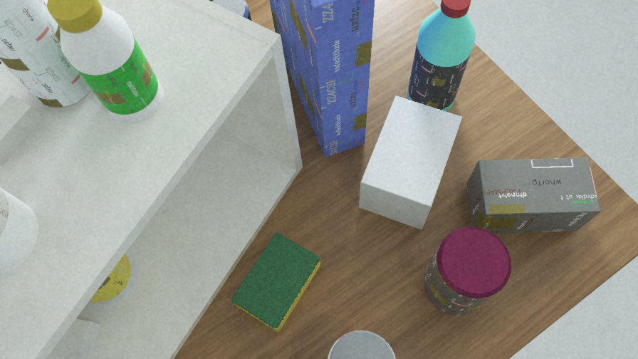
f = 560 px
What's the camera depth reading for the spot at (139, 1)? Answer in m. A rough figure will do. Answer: About 0.50 metres.
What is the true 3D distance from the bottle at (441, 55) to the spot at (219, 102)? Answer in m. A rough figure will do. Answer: About 0.29 metres.
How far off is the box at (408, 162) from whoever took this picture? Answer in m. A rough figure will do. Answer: About 0.64 metres.
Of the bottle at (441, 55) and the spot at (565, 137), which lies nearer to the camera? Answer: The bottle at (441, 55).
